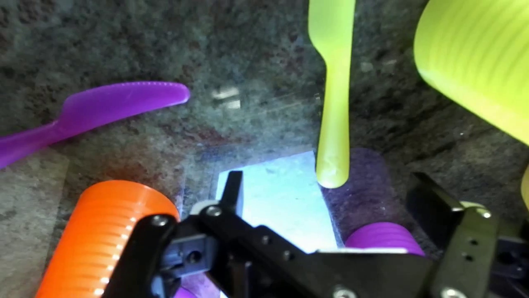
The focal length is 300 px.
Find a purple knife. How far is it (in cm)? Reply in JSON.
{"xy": [116, 103], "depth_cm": 17.8}
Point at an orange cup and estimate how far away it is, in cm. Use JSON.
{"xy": [106, 231], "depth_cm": 18.9}
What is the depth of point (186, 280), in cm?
29.7
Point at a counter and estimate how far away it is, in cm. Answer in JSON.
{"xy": [247, 54], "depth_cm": 16.5}
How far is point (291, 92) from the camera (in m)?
0.179
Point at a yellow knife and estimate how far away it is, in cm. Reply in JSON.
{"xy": [337, 93], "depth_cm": 17.6}
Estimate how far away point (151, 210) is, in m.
0.213
